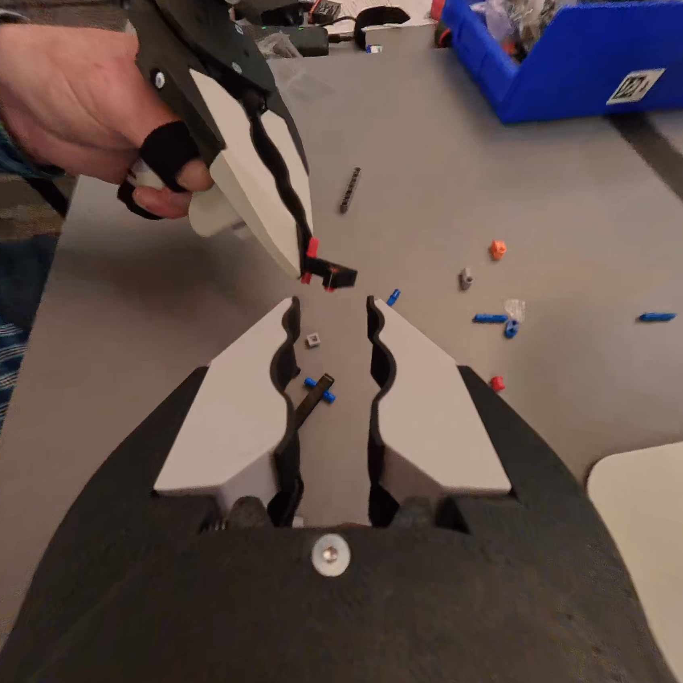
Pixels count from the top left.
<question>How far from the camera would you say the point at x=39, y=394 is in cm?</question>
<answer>About 21.5 centimetres</answer>
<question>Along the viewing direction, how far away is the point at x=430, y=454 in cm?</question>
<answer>About 7.0 centimetres</answer>
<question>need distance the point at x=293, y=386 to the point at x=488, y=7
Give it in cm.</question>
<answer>About 49.1 centimetres</answer>
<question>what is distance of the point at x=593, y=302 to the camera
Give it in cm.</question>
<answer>About 26.4 centimetres</answer>
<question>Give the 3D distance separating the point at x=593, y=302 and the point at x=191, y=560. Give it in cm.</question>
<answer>About 31.8 centimetres</answer>
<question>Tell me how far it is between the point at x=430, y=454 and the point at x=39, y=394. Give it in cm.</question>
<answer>About 26.6 centimetres</answer>
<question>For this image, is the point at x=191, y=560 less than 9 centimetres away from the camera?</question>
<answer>Yes</answer>
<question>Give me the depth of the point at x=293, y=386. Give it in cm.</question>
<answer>About 22.5 centimetres</answer>
